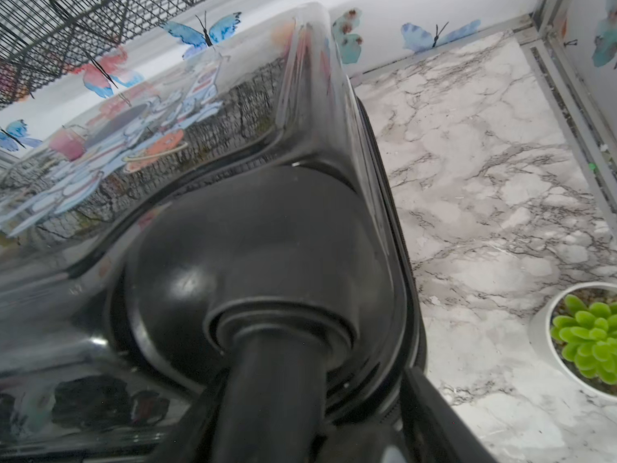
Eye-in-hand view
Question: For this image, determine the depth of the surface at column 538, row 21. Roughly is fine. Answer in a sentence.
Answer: From where the picture was taken, the surface at column 538, row 21 is about 459 millimetres away.

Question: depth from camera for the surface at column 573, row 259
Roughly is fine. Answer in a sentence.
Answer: The surface at column 573, row 259 lies at roughly 332 millimetres from the camera.

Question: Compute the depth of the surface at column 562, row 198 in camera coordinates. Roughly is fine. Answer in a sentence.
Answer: The range from the camera to the surface at column 562, row 198 is 356 millimetres.

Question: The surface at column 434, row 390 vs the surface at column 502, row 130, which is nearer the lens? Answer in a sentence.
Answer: Between the surface at column 434, row 390 and the surface at column 502, row 130, the one that comes first in depth is the surface at column 434, row 390.

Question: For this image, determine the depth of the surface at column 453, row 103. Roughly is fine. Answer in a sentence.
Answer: Along the camera's viewing axis, the surface at column 453, row 103 is 450 millimetres out.

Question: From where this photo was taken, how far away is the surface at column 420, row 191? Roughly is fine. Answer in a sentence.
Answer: The camera is separated from the surface at column 420, row 191 by 423 millimetres.

